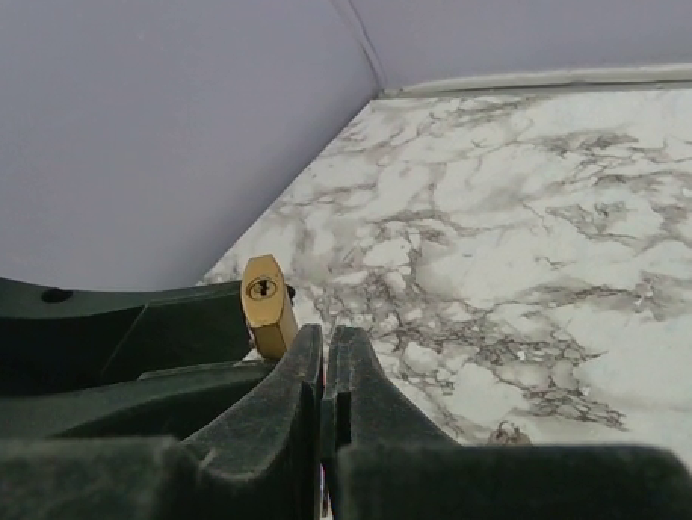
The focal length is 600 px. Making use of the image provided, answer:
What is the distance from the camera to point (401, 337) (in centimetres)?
49.6

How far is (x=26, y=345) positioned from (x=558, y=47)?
0.620 meters

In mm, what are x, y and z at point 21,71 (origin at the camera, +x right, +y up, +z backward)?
(-339, 197, -626)

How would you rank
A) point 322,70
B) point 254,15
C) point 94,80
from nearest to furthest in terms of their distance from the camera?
point 94,80
point 254,15
point 322,70

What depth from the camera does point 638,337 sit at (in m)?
0.379

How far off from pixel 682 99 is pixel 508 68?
0.240 meters

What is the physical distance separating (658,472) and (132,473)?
0.030 meters

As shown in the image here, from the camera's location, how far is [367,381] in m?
0.104

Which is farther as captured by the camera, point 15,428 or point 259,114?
point 259,114

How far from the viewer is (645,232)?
0.435 meters

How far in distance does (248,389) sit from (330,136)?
733 mm

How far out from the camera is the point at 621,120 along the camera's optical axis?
54.1cm

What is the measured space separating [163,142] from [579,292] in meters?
0.520

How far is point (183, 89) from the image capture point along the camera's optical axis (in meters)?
0.730

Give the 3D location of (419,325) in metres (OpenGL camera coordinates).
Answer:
(0.061, -0.055, -0.494)

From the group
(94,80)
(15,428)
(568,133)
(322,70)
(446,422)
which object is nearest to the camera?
(15,428)

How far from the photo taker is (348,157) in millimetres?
780

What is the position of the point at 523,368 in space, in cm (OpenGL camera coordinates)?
(12.4, -7.5, -41.0)

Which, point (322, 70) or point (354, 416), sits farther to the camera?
point (322, 70)

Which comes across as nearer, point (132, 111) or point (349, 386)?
point (349, 386)

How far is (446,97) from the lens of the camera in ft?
2.475

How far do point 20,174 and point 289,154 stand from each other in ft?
1.102

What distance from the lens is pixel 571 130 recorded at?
57.0 centimetres
